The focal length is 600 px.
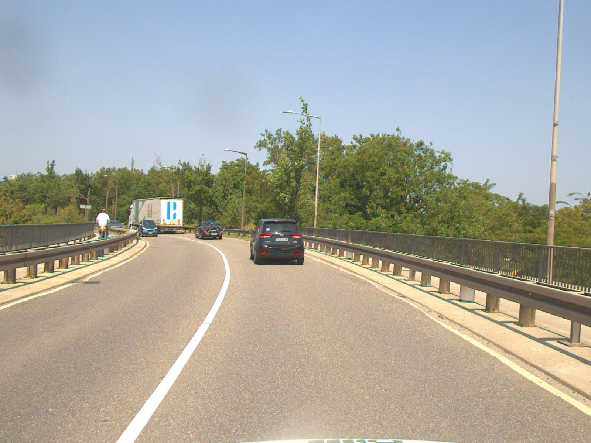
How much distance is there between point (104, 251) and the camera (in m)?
22.7

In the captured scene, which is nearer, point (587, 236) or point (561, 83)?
point (561, 83)

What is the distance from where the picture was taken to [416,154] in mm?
47502

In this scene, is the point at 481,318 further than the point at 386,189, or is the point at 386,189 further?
the point at 386,189

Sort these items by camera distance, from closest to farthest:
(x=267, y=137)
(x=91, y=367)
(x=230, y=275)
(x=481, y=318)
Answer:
(x=91, y=367) → (x=481, y=318) → (x=230, y=275) → (x=267, y=137)

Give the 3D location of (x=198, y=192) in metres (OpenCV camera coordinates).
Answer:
(-10.90, -3.13, 68.03)

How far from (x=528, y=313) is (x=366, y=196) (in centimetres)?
3768

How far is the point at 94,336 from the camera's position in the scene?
7.96 m

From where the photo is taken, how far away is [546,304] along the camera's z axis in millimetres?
7179

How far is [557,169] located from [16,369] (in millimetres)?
12148

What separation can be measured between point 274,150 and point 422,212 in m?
15.5

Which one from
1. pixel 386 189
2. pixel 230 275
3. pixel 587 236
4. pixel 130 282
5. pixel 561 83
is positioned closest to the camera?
pixel 561 83

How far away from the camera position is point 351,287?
14.4 m

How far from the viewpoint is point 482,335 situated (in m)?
7.98

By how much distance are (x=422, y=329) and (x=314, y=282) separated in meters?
6.82

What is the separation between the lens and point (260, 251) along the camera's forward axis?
20.3 metres

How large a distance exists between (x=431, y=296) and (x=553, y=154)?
192 inches

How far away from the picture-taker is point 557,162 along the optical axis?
1391 cm

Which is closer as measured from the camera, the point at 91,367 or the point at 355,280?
the point at 91,367

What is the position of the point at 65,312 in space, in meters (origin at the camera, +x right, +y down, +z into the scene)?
(-3.78, 1.44, 10.01)

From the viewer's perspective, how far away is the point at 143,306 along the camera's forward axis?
1082 centimetres

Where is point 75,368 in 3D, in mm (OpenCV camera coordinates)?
(-2294, 1464, 6361)

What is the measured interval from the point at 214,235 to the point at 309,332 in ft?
131
